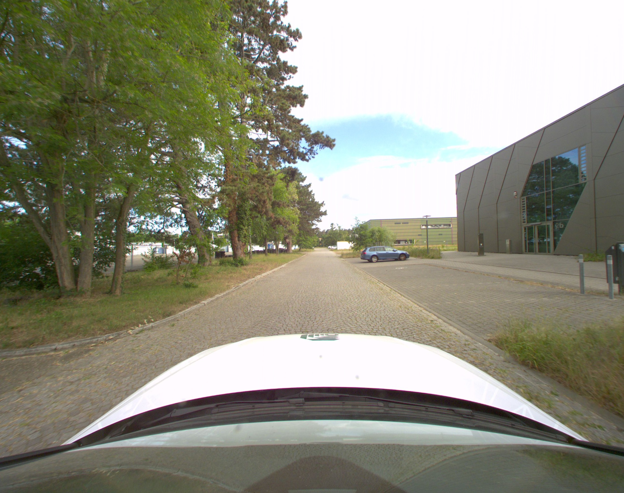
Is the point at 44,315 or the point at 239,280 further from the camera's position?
the point at 239,280

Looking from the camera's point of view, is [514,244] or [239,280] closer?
[239,280]

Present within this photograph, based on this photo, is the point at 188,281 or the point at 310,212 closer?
the point at 188,281

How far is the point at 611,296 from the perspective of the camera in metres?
6.13

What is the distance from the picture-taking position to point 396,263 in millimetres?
18929

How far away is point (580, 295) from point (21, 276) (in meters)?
15.9

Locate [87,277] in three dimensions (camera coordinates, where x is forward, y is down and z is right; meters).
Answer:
(7.95, 1.10, -7.80)

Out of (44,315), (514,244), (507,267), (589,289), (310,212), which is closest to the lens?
(44,315)

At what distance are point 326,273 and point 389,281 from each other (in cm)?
384

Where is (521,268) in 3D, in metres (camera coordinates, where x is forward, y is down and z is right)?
(11.99, 1.19, 10.51)

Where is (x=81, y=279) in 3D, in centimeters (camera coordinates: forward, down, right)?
(662, 97, -666)

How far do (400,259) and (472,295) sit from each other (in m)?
14.7

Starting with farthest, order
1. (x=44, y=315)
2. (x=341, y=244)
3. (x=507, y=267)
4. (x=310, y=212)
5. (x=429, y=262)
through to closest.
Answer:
(x=341, y=244)
(x=310, y=212)
(x=429, y=262)
(x=507, y=267)
(x=44, y=315)

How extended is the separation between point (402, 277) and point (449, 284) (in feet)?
8.25

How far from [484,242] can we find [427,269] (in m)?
16.3

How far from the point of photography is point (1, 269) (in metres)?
7.09

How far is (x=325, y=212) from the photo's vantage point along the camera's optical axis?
4607cm

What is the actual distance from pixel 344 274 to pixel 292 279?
3087 millimetres

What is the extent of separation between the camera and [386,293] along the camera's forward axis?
784 cm

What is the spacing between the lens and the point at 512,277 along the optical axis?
31.4 ft

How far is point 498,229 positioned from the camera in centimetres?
2325

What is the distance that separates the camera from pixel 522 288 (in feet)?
25.1

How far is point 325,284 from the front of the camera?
941cm
